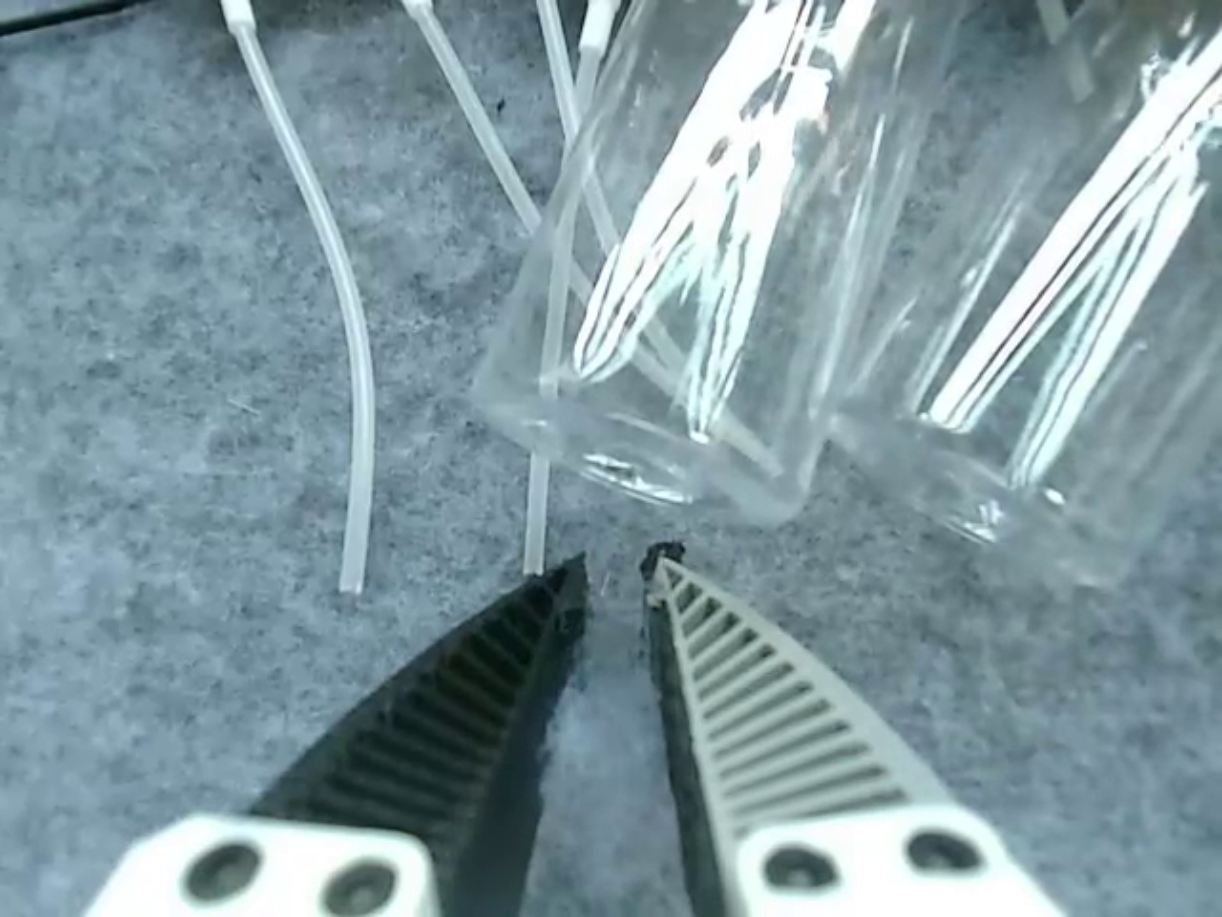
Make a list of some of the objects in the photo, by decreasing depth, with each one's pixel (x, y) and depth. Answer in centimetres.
1. white plastic tube: [361, 463], 13.9 cm
2. white plastic tube: [556, 50], 13.9 cm
3. white plastic tube: [590, 63], 13.9 cm
4. white plastic tube: [512, 186], 13.8 cm
5. white plastic tube: [560, 281], 13.7 cm
6. clear glass vial: [680, 321], 13.4 cm
7. clear glass vial: [1043, 388], 13.0 cm

